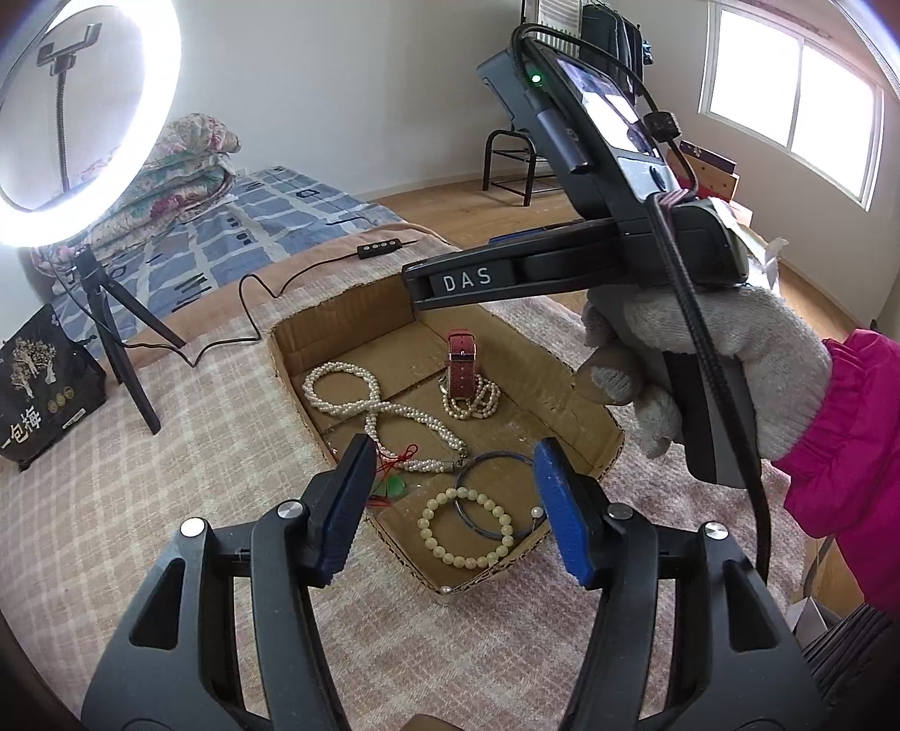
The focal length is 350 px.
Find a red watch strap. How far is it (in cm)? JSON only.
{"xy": [460, 341], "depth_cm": 26.0}
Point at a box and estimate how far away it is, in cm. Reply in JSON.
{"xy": [370, 326], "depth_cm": 33.6}
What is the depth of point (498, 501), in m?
0.223
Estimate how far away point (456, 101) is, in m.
1.535
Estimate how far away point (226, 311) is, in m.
0.384
